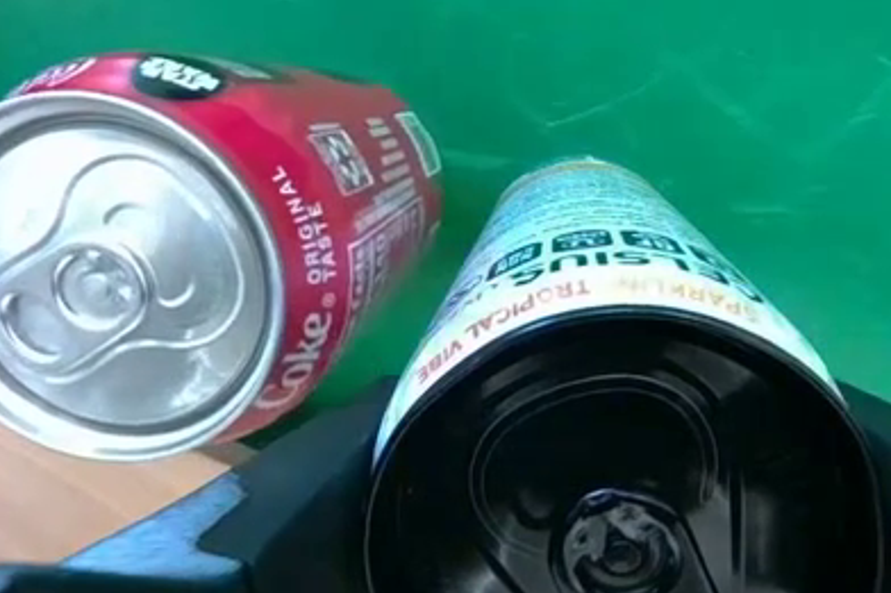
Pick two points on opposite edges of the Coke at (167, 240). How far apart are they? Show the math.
Physical span: about 6.1 cm
Edge pixels: (140, 459), (191, 58)
Span in pixels = sqrt((191 - 140)^2 + (459 - 58)^2) = 404 px
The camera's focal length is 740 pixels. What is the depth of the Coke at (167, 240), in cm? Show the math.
Depth = focal length * physical span / span in pixels = 740 * 6.1 / 404 = 11.2 cm
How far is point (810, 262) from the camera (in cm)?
21.6
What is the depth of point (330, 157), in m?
0.119
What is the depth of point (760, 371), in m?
0.073
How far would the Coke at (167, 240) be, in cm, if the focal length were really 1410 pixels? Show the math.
Depth = focal length * physical span / span in pixels = 1410 * 6.1 / 404 = 21.3 cm
